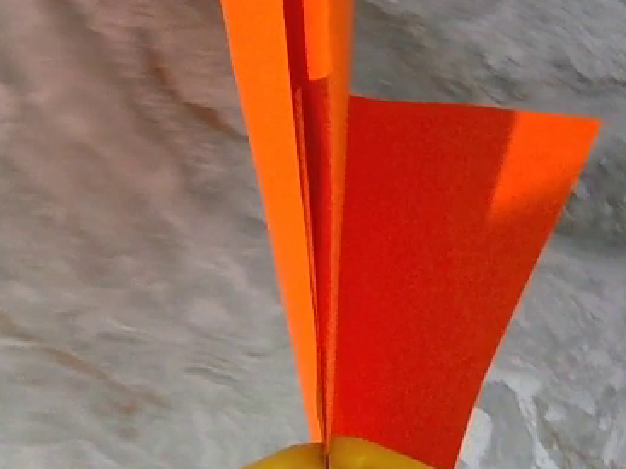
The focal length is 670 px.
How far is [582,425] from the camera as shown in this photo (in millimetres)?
293

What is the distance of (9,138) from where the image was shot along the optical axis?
15.5 centimetres

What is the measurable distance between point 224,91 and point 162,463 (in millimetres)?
105

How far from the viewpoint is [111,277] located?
0.565 ft

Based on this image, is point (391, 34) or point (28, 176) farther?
point (391, 34)

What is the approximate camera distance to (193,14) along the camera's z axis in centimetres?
17.4

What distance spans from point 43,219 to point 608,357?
24.6 cm

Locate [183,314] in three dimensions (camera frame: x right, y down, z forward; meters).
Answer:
(-0.036, 0.022, 0.185)

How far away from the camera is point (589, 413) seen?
295mm

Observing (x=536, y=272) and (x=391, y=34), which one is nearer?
(x=391, y=34)

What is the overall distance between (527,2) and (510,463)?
0.180 meters

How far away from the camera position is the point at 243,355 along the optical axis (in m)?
0.196

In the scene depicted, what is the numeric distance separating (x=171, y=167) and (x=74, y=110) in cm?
2.9

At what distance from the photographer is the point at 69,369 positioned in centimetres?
17.0

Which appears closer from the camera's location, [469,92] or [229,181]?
[229,181]

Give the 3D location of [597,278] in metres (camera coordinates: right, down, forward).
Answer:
(0.122, 0.019, 0.284)

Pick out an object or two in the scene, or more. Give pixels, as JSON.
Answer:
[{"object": "paper plane", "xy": [314, 70]}]

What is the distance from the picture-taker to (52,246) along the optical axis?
0.163 meters
